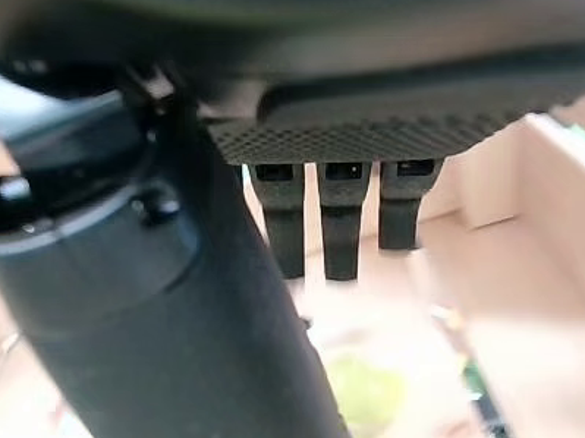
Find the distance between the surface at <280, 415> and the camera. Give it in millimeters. Somewhere near 73 mm.
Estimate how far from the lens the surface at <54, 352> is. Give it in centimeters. Around 6.5 cm.
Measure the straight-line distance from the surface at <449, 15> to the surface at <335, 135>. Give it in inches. I'd say 1.1 in.
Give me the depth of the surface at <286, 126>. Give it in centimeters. Somewhere near 6.5 cm.
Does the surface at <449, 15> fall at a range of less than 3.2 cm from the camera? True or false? False
